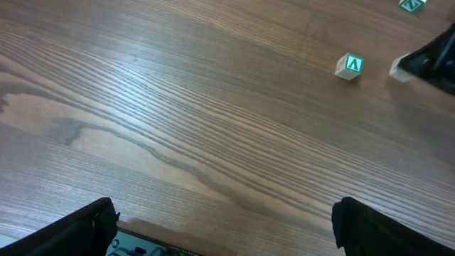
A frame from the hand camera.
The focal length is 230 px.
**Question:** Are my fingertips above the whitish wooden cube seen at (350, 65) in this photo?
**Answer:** No.

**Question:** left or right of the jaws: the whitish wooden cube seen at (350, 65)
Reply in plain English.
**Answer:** To reach the whitish wooden cube seen at (350, 65), the hand has to go right.

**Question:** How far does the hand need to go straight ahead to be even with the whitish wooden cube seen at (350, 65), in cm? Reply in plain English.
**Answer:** Along the gripper's pointing direction, the whitish wooden cube seen at (350, 65) lies ahead of the fingertips by 31.0 centimetres.

